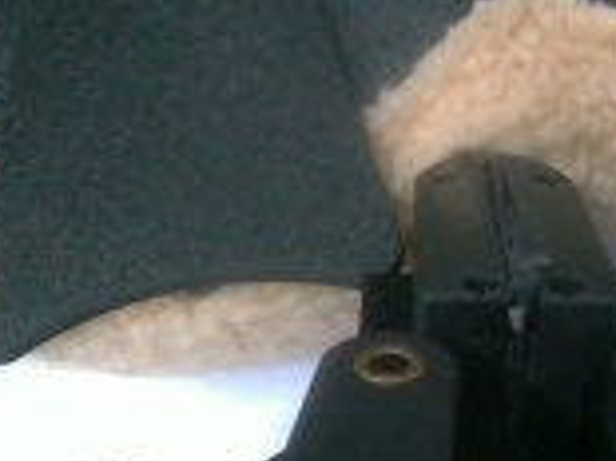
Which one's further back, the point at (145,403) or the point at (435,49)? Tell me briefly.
That's the point at (145,403).

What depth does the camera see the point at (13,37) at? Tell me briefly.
0.127 metres or so.

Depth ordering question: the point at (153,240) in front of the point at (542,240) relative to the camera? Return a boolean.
false

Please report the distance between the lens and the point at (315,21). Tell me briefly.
0.115 metres from the camera.

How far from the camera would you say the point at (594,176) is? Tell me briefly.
Estimated at 0.101 metres.

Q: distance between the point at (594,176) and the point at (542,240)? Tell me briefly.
It comes to 0.026 metres.

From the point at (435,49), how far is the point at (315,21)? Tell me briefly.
Looks like 0.016 metres.

